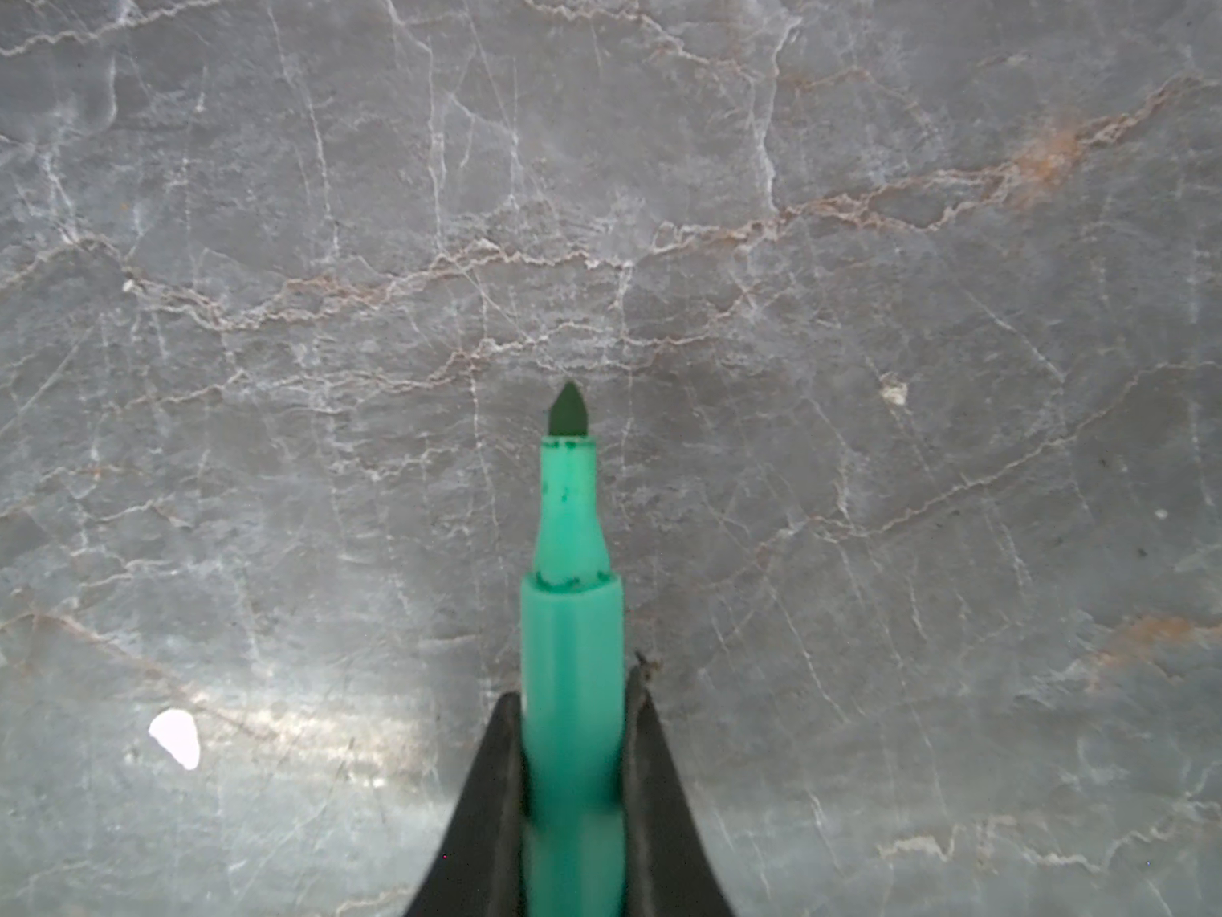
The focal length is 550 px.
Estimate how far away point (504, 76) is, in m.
0.11
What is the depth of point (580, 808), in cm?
7.6
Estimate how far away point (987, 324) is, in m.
0.12
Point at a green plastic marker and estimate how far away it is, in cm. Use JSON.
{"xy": [564, 684], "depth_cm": 8.1}
